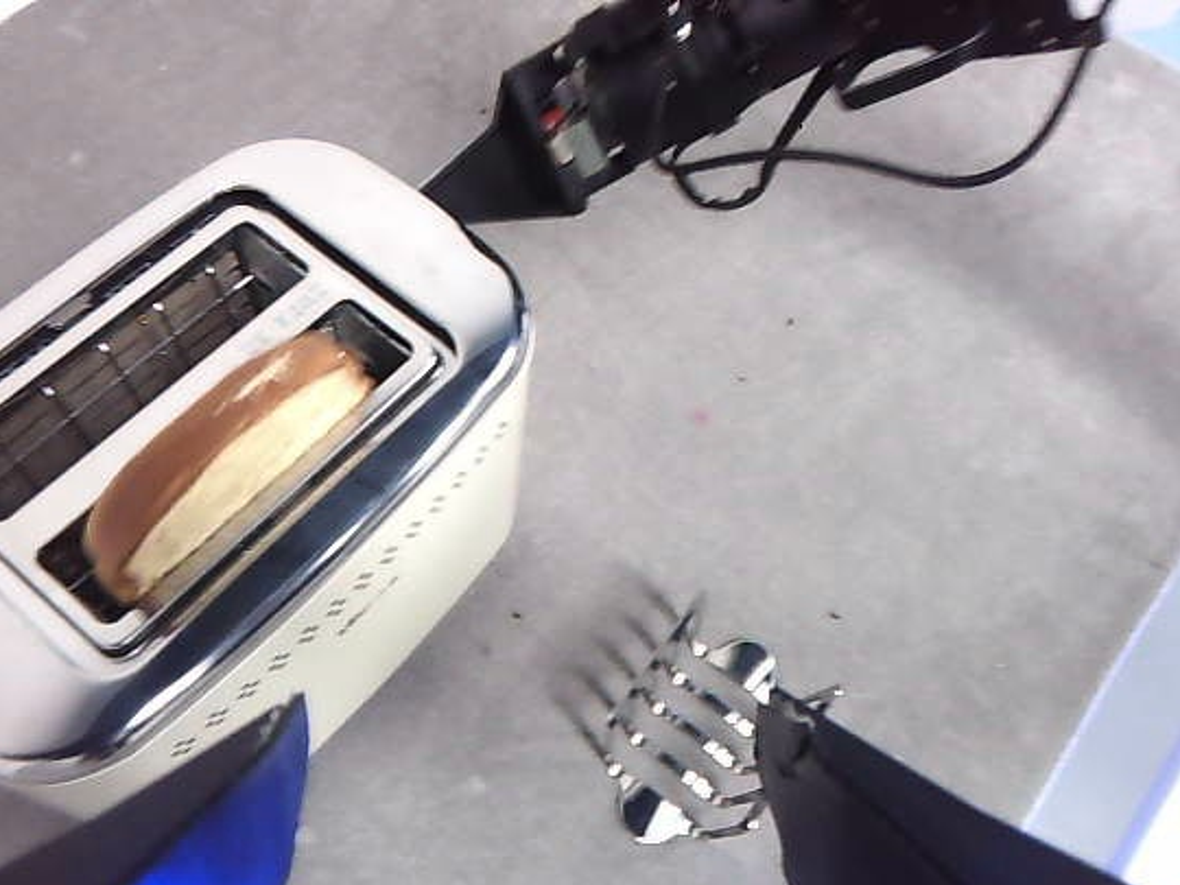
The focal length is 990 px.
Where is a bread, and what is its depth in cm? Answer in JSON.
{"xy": [280, 403], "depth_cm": 29.6}
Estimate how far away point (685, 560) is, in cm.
52.9
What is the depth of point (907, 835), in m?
0.09
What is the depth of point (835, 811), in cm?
10.3
